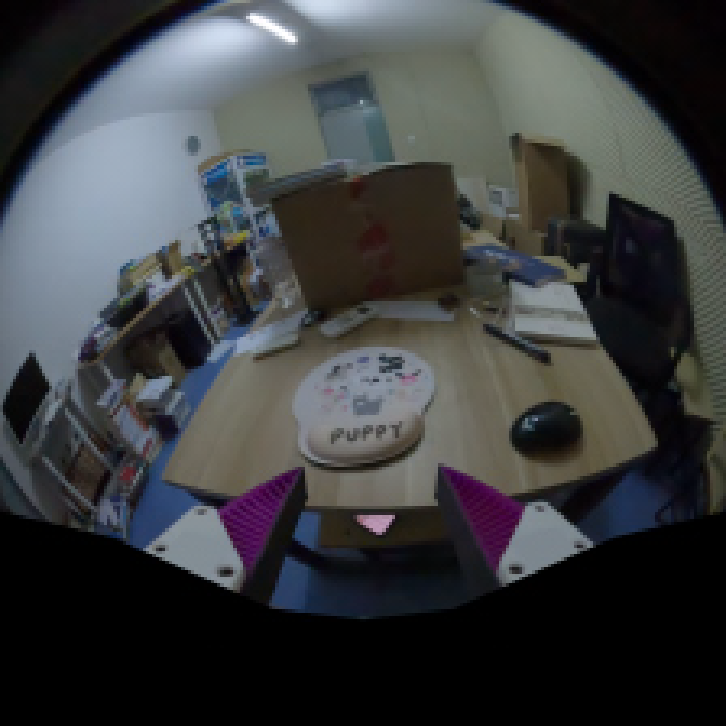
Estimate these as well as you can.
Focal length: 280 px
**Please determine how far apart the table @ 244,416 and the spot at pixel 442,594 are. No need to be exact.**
83 cm.

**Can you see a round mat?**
Yes.

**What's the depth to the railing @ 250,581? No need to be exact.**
I'd need a view that shows the railing, and this one doesn't.

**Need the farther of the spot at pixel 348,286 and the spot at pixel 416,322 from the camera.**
The spot at pixel 348,286.

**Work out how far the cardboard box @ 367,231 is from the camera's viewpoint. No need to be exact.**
60 cm.

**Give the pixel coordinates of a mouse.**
546,426

